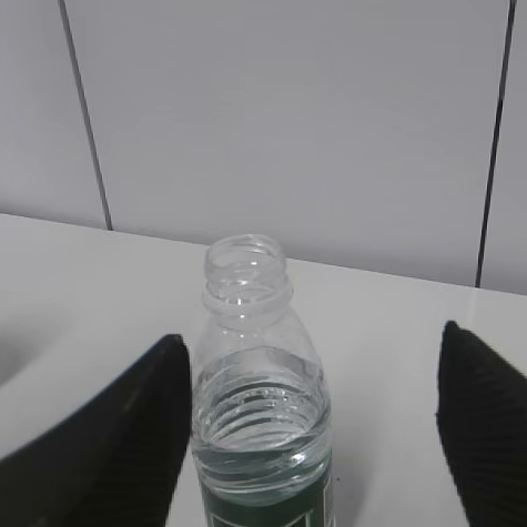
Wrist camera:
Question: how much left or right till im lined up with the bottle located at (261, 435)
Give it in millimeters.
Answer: left 20 millimeters

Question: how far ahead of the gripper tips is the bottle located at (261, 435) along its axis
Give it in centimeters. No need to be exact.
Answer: approx. 7 centimeters

